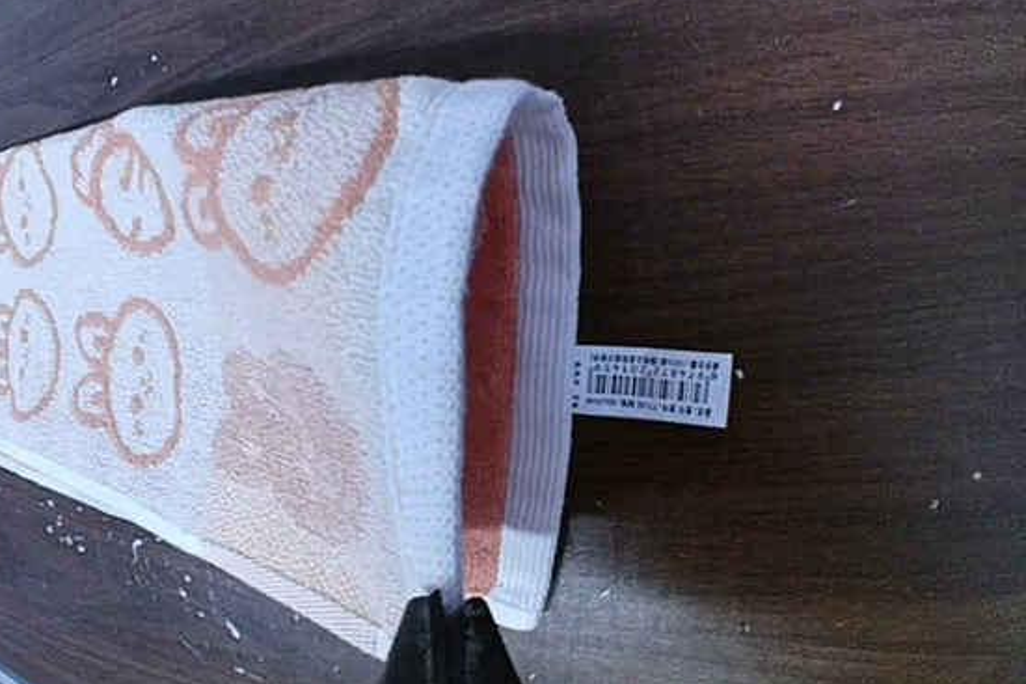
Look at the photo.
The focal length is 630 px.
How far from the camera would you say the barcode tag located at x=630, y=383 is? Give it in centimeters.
~12.9 centimeters.
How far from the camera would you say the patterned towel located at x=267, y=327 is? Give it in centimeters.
~14.8 centimeters.
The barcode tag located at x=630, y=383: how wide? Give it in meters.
~0.015 meters.
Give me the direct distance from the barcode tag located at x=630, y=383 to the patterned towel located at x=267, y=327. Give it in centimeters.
~8.5 centimeters.
